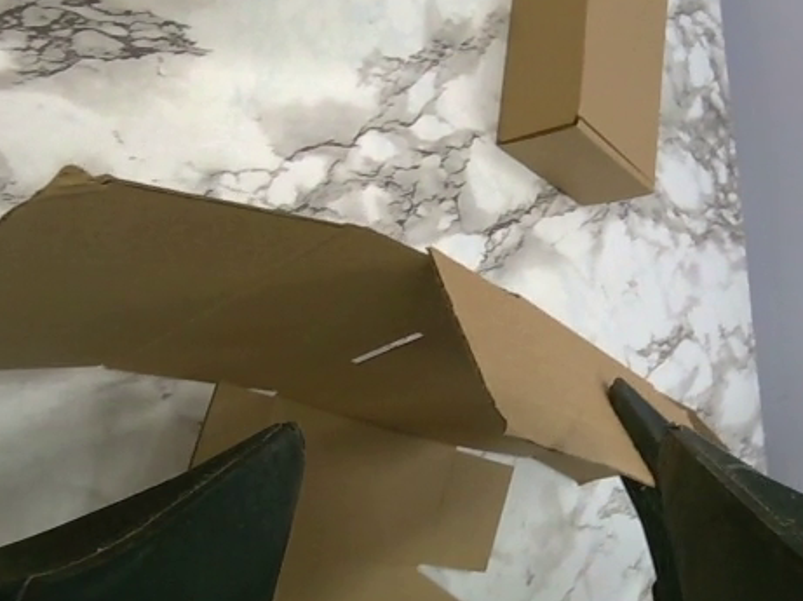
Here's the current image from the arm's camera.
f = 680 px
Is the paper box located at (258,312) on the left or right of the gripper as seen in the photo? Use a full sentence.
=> From the hand's current position, the paper box located at (258,312) is to the left.
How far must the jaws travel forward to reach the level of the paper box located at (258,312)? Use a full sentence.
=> Ignoring sideways offset, the paper box located at (258,312) is ahead of the fingertips along the gripper's pointing direction by 42 millimetres.
